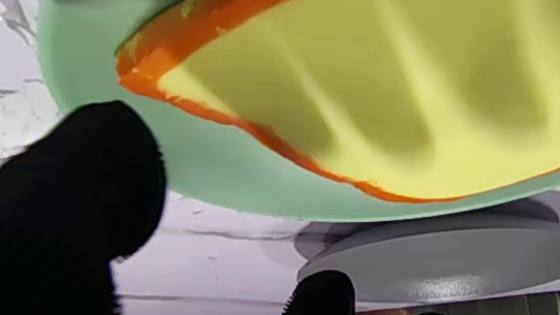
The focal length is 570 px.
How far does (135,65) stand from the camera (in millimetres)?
143

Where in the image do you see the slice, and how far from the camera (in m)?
[405, 58], 0.134 m

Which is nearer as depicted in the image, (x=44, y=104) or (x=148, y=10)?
(x=148, y=10)

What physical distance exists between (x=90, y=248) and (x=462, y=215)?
225 millimetres

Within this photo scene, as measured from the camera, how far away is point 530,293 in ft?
1.64

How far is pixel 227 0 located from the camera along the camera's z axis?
0.13m

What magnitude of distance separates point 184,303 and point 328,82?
38.8cm

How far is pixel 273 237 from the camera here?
0.33 m

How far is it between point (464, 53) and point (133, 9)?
0.07 metres

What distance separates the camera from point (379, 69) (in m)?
0.14

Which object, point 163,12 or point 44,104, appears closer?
point 163,12

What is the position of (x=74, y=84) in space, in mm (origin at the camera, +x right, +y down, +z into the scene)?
(-48, -18, 149)

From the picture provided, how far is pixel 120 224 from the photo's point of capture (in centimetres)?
7.9

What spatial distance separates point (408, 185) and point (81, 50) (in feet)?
0.38

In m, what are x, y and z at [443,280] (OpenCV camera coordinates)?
(0.108, 0.081, 0.357)

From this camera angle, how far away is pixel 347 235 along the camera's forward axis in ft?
1.05

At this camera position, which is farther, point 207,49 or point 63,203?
point 207,49

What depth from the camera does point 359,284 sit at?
35.9 cm
